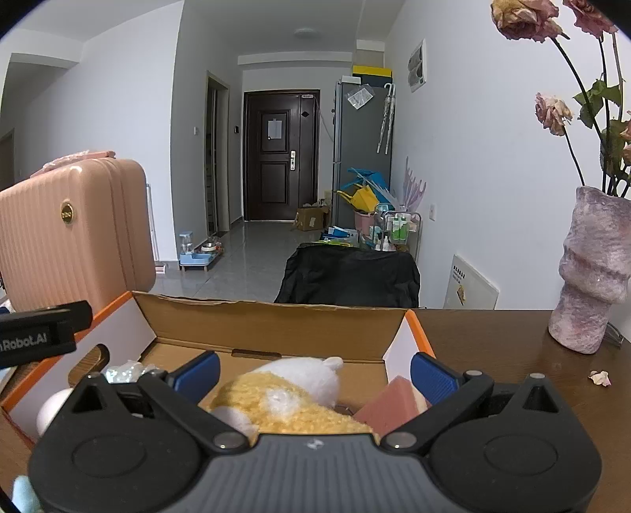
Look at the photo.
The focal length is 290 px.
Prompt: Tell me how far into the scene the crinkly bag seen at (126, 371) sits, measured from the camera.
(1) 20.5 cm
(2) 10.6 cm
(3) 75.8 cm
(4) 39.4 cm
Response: 1

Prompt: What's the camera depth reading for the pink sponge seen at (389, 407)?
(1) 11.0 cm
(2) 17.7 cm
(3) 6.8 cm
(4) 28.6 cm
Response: 2

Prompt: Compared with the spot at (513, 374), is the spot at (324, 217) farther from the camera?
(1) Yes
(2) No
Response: 1

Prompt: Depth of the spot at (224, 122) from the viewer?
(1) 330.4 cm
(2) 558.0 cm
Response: 1

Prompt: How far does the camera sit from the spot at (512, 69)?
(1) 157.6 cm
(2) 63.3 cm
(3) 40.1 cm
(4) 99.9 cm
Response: 2

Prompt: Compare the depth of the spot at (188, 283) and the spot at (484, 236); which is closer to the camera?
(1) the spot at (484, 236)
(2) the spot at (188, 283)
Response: 1

